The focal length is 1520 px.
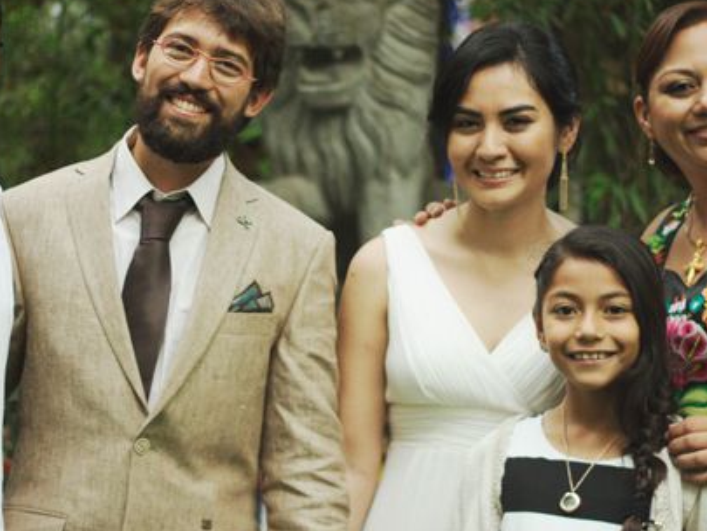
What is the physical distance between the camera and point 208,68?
108 inches

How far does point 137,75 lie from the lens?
2849 mm

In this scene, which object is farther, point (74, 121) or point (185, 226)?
point (74, 121)

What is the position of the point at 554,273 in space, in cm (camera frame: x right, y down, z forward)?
(36, 1, 273)

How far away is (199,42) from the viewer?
2.76 meters

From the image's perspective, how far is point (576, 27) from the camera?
573cm

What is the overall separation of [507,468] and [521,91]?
76 cm

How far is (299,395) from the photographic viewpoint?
8.94 ft

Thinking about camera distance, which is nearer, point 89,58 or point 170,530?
point 170,530

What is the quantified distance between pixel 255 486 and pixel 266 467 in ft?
0.14

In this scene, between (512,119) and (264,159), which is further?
(264,159)

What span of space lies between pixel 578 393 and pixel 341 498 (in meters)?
0.47

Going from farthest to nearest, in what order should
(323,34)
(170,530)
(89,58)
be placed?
1. (89,58)
2. (323,34)
3. (170,530)

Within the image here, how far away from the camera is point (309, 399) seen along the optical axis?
2.73m

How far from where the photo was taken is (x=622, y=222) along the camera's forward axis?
557cm

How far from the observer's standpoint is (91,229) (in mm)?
2686

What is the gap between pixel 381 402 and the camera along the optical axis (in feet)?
9.99

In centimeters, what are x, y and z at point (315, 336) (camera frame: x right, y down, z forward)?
(-7, 13, 276)

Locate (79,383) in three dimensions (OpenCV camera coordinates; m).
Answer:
(-0.47, 0.20, 2.59)

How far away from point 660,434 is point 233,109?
960 millimetres

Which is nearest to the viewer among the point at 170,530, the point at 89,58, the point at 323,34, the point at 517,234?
the point at 170,530

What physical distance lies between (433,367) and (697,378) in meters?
0.50

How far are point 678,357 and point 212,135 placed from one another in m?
0.96
